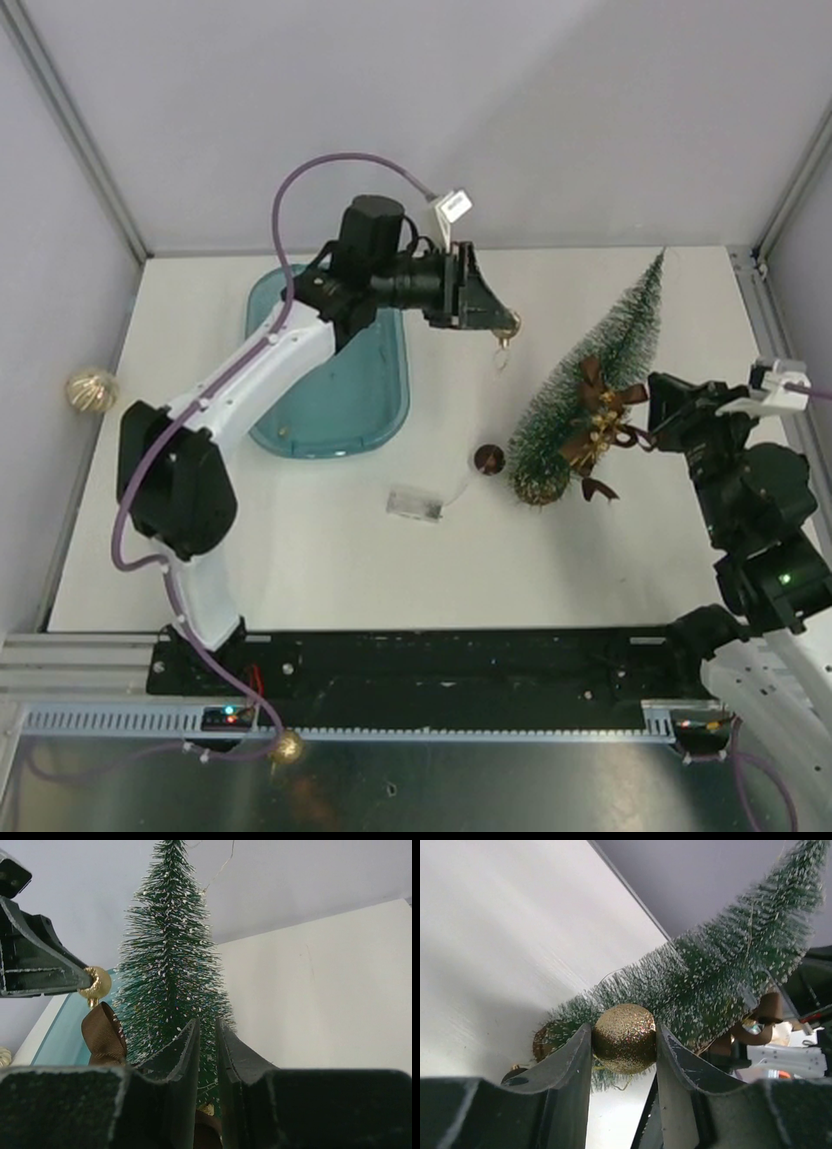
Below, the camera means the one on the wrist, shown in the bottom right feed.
### Work out how far the spot at column 452, row 900 is from the camera's viewpoint.
36.0 cm

### How far is the tree @ column 716, row 983 to the ball @ column 624, row 1037?
12.8 cm

### Could you estimate how far the ball @ column 624, row 1037 is from the camera?
13.2 cm

